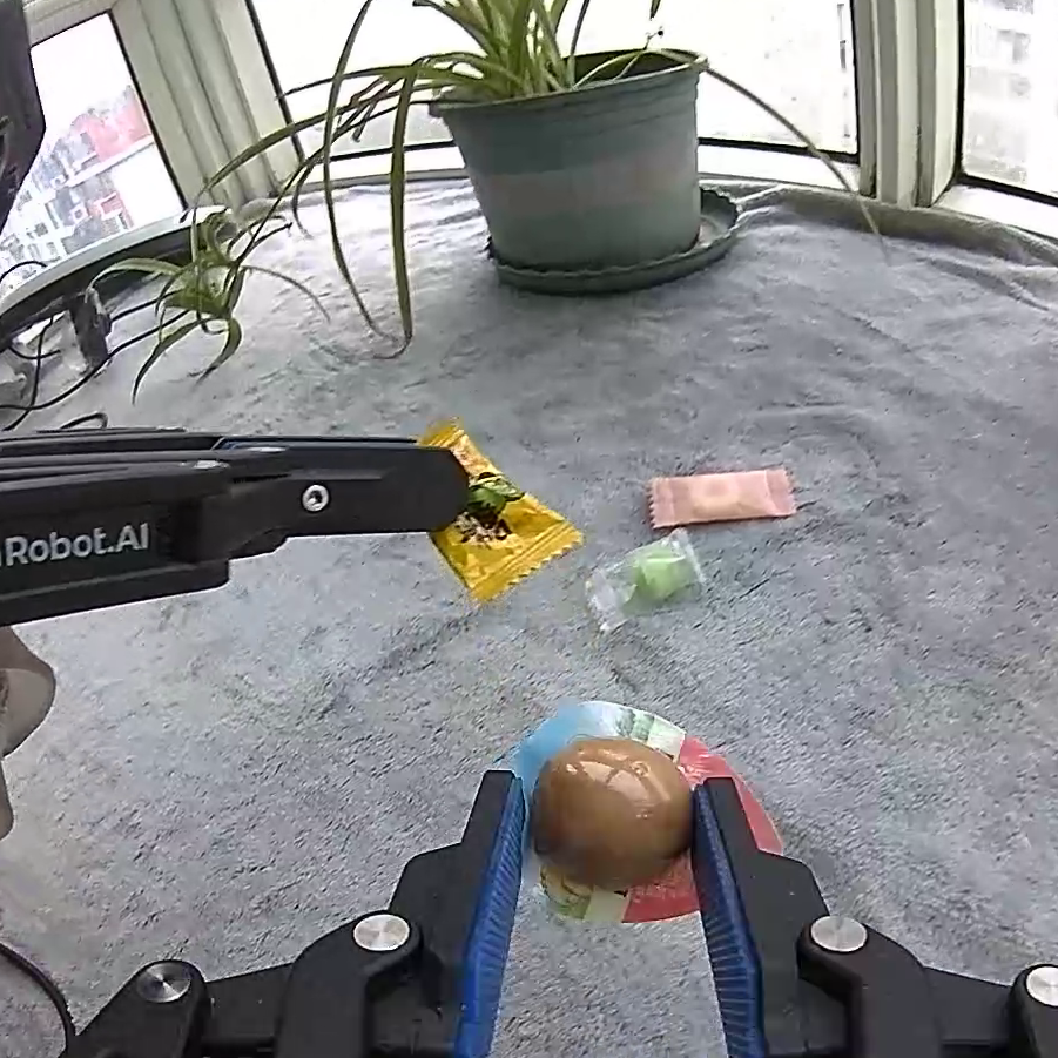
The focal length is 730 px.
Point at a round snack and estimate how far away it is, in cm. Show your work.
Pixel: (611, 806)
Opposite edges: (612, 738), (612, 889)
Apparent size = 889 - 738 = 151 px
Physical size ≈ 2.6 cm
Depth = focal length × physical size / apparent size = 730 × 2.6 / 151 = 12.6 cm
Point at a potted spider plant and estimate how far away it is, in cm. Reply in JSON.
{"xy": [579, 148], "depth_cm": 29.6}
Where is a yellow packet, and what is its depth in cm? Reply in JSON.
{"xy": [507, 530], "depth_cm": 16.9}
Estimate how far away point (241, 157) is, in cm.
33.6
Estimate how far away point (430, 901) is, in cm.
8.5
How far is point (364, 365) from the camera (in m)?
0.356
